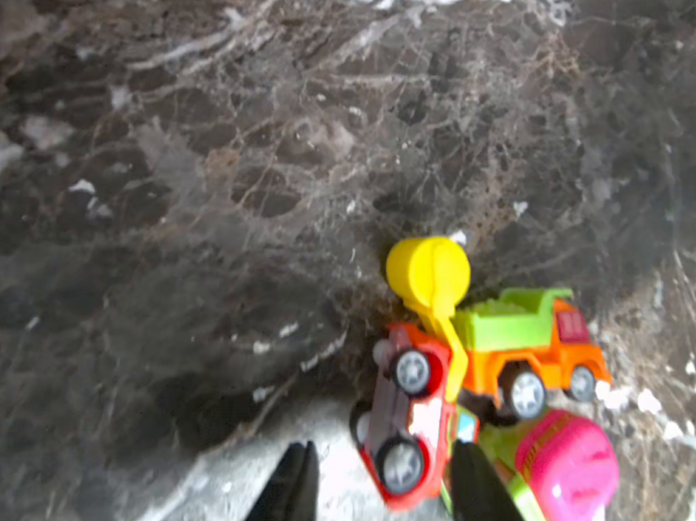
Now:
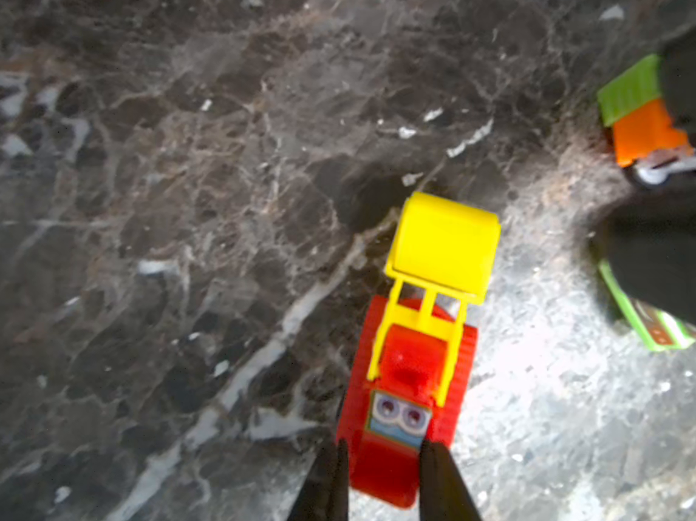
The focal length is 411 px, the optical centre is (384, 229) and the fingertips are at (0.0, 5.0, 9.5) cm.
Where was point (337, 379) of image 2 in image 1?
out of view
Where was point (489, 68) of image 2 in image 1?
[346, 285]
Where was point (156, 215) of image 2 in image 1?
out of view
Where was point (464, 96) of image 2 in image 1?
[320, 311]
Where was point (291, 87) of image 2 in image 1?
[138, 303]
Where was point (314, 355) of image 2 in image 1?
out of view
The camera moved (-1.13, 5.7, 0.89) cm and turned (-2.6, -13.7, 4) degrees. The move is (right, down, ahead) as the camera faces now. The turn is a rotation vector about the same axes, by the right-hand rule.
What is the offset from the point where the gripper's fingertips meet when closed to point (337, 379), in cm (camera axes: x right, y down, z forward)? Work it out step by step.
Same point in image 1: out of view, so can't triangulate
Estimated depth ≈ 12.3 cm
Right of the camera ≈ -1.4 cm
Down from the camera ≈ 4.2 cm
Offset = (right, down, depth) - fingertips = (-1.4, 4.2, 12.3) - (0.0, 5.0, 9.5) = (-1.4, -0.8, 2.8) cm
Between the fingers? no
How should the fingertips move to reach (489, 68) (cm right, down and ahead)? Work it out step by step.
Same point in image 1: (346, 285)
Lens distortion: small
Corrected for the turn = (346, 285) rotated by (2.6, 13.7, -4) degrees = (448, 265)
Shift in y = 265 - 68 = 197 px
Pixels from centre = 265 - 229 = 36 px
Depth = (focal length * move down - pixels from centre * move ahead) / shift = (411 * 5.7 - 36 * 0.89) / 197 = (2342.7 - 32.04) / 197 = 2310.66 / 197 = 11.7 cm
Right of the camera ≈ 3.0 cm
Down from the camera ≈ -4.3 cm
Offset = (right, down, depth) - fingertips = (3.0, -4.3, 11.7) - (0.0, 5.0, 9.5) = (3.0, -9.3, 2.2) cm
Between the fingers? no
